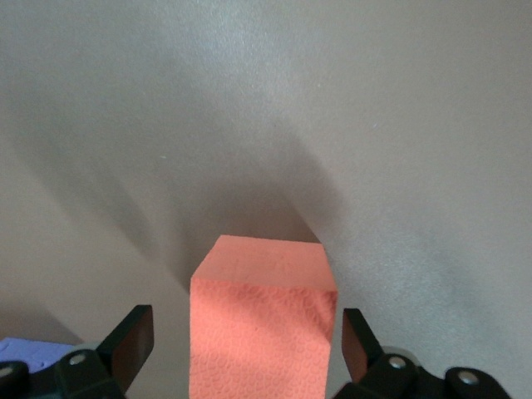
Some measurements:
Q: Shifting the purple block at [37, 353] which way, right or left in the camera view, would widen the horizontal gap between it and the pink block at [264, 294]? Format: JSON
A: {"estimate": "left"}
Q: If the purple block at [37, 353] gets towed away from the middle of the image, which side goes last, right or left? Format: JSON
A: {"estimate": "right"}
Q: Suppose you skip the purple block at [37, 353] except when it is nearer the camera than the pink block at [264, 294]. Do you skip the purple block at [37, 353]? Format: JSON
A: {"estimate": "yes"}
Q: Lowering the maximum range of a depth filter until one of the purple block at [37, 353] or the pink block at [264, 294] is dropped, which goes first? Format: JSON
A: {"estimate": "the purple block"}
